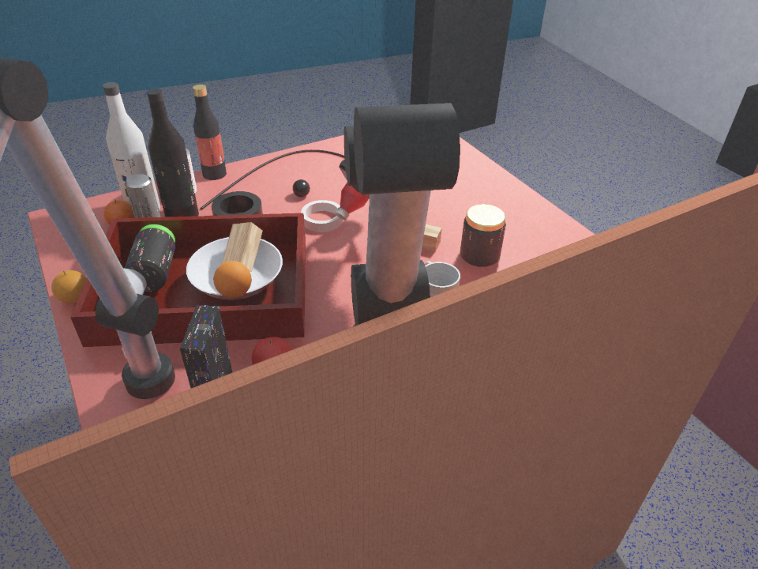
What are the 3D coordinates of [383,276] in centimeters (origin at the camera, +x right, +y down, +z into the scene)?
(0.7, -1.3, 93.9)

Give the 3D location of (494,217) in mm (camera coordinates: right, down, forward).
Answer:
(238, -137, 1276)

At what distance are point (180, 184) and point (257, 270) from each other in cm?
27.3

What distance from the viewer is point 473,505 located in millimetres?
1029

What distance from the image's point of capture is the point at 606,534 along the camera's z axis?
1.590m

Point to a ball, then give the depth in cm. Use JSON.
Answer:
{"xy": [301, 188], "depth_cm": 148.9}

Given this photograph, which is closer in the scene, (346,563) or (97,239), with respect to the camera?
(97,239)

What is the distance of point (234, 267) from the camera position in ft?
3.681

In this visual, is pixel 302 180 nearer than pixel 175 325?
No

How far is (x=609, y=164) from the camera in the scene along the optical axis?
3.414m

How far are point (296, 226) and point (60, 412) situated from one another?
50.62 inches

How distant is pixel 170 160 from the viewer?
4.325ft

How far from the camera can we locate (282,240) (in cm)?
136.3

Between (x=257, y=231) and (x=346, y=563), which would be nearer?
(x=346, y=563)

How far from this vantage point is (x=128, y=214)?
4.534ft

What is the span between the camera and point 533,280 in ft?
2.371

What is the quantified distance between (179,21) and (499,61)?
1998 mm

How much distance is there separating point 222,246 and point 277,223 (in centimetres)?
12.7
